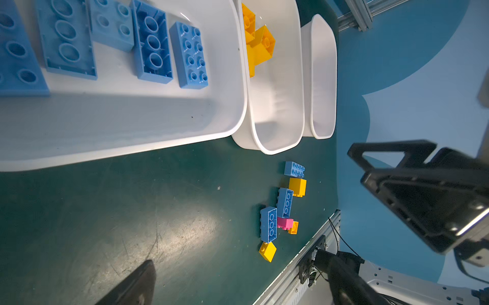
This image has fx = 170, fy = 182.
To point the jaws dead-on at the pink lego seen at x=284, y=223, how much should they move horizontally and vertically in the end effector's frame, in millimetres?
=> 102mm to the right, 202mm down.
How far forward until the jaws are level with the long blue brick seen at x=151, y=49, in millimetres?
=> 149mm.
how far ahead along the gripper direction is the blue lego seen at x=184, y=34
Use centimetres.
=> 19cm.
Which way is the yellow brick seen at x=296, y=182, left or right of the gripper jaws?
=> Right.
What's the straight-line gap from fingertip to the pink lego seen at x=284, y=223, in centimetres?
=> 32cm.
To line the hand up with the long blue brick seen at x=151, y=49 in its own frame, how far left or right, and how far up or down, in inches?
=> 4in to the left, 4in up.
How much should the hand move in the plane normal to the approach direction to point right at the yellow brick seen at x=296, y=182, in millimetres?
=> 144mm to the right, 146mm down.
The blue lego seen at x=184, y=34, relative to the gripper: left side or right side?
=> Left.
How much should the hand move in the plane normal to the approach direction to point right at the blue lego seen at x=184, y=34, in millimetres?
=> 65mm to the left, 126mm up.
